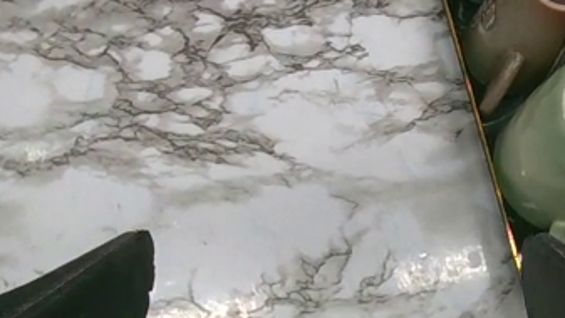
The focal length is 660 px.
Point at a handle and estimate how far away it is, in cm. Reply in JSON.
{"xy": [513, 62], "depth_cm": 39.0}
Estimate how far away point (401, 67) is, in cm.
43.6
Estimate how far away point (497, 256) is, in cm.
40.4
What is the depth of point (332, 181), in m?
0.404
